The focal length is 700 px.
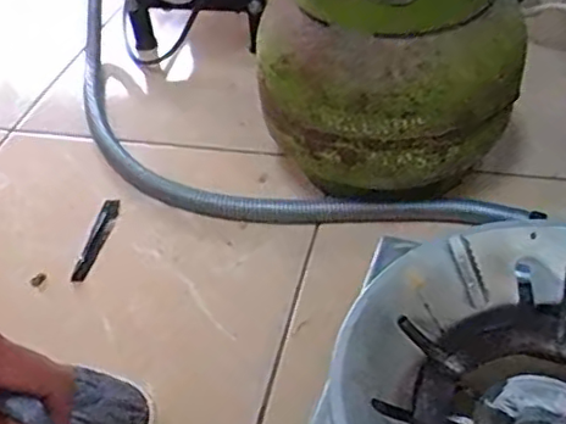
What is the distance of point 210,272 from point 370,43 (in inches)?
10.04

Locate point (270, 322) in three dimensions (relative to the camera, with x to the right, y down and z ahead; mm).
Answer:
(-11, 97, 612)

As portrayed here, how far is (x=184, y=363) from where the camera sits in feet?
1.94

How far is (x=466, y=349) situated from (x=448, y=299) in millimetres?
36

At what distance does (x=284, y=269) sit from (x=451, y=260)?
0.22 m

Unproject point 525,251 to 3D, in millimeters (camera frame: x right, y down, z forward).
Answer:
(164, 27, 470)

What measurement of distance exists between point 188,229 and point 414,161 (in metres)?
0.24

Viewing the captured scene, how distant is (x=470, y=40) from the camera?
1.959ft

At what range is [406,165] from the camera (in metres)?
0.62

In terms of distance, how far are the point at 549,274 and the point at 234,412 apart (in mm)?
264

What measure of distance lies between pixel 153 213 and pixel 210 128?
0.18 meters

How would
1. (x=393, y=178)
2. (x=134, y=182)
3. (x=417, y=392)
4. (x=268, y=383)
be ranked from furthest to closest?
(x=134, y=182) > (x=393, y=178) > (x=268, y=383) > (x=417, y=392)

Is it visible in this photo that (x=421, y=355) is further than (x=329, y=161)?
No

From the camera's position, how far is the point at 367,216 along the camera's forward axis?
0.69 metres

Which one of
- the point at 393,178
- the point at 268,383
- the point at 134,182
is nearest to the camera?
the point at 268,383

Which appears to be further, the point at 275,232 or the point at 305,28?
the point at 275,232

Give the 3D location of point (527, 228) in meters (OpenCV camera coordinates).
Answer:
(0.165, 0.011, 0.467)

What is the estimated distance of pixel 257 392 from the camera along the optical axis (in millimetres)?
564

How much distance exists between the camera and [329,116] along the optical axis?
2.001 feet

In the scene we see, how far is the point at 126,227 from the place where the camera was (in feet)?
2.35

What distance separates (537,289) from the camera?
0.47 metres

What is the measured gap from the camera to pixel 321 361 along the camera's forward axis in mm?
577

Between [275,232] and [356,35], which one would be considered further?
[275,232]
